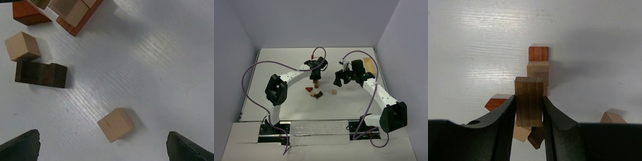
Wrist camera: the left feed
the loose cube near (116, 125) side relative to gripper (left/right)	Right.
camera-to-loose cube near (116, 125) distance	266 millimetres.
